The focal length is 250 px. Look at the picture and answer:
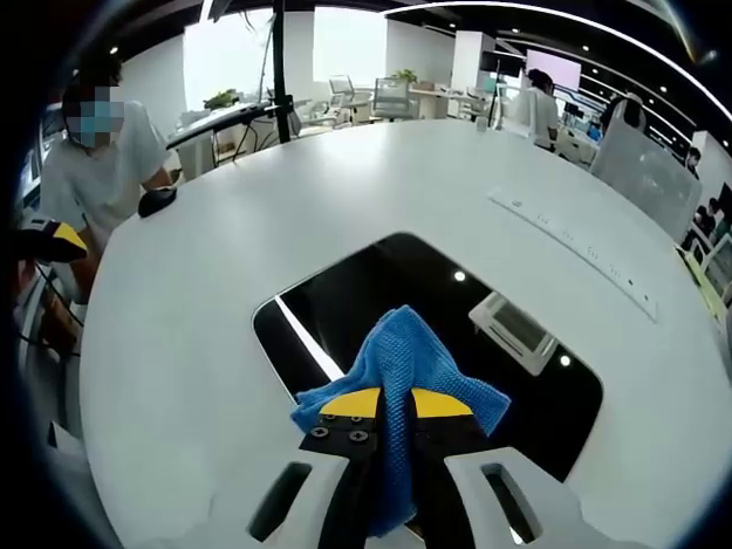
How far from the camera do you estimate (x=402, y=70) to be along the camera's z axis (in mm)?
3032

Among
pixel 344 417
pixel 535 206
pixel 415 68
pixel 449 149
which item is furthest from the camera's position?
pixel 415 68

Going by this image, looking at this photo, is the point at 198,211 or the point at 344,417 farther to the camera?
the point at 198,211

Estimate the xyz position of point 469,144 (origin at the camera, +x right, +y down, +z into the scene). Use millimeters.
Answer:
(256, -333, 526)

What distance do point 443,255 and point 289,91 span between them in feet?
14.570

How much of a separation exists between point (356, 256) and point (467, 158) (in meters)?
0.381

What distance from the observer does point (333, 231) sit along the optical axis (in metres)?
0.258

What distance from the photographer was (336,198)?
12.17 inches

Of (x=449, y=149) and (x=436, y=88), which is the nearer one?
(x=449, y=149)

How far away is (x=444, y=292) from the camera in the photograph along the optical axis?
19.1cm

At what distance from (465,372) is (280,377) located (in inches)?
4.75

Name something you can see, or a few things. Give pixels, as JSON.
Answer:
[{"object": "mirror", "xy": [344, 297]}]

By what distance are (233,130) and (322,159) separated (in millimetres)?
3769

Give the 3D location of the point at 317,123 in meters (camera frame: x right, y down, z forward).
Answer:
(-0.804, -2.422, 3.391)

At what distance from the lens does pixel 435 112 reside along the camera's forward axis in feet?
11.288

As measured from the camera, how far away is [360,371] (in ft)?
0.401

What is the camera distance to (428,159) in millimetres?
419

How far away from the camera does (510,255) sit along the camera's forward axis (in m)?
0.228
